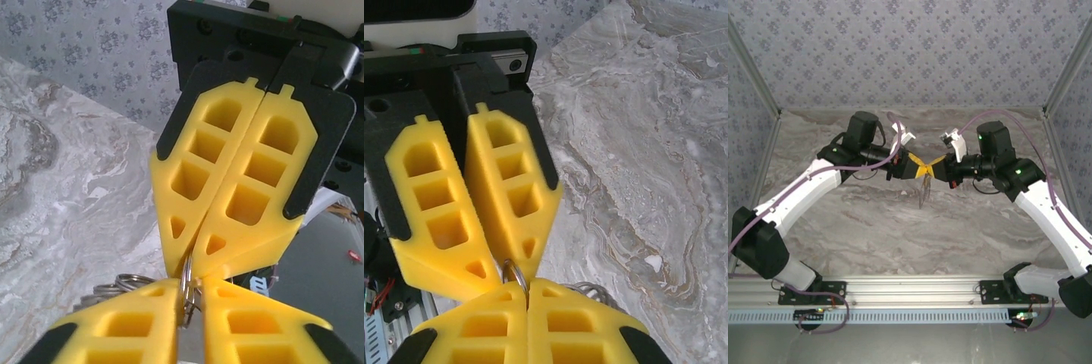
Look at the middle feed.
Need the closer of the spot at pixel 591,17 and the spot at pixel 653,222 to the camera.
spot at pixel 653,222
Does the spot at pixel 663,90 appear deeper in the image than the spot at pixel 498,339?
yes
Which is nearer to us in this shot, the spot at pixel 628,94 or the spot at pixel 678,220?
spot at pixel 678,220
